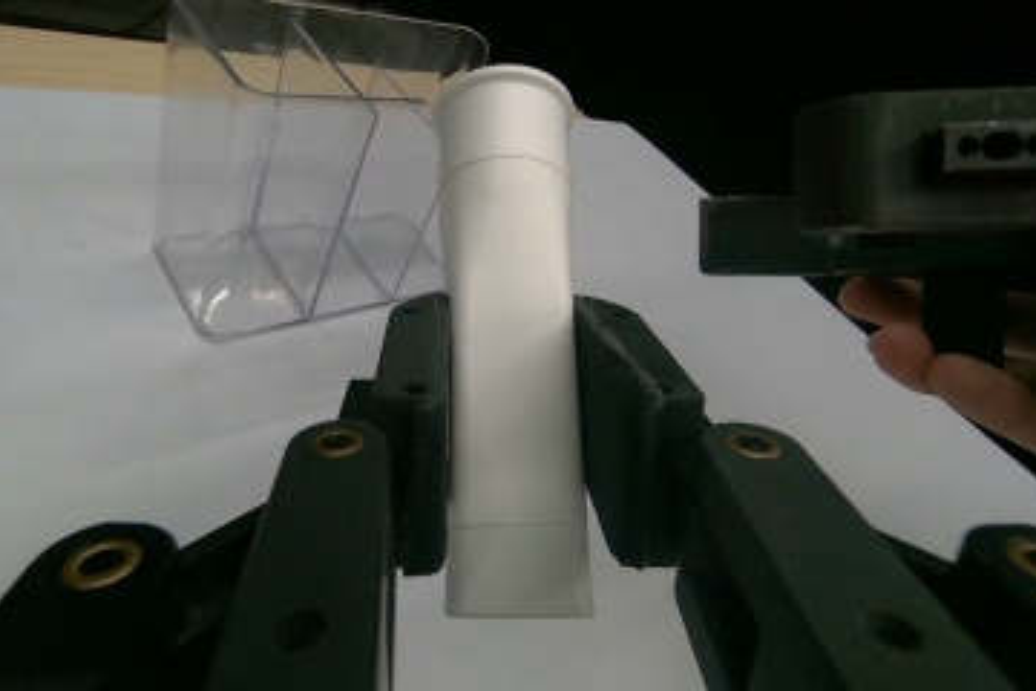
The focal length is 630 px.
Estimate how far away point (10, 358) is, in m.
0.196
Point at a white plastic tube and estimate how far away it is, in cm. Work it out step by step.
Pixel: (502, 107)
Endpoints: (503, 67), (519, 616)
Apparent size = sqrt((519 - 503)**2 + (616 - 67)**2) = 549 px
True size ~ 8.2 cm
Distance = focal length * true size / apparent size = 630 * 8.2 / 549 = 9.4 cm
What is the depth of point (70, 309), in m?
0.217
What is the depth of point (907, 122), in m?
0.108
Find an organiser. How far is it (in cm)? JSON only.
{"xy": [297, 237], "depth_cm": 21.5}
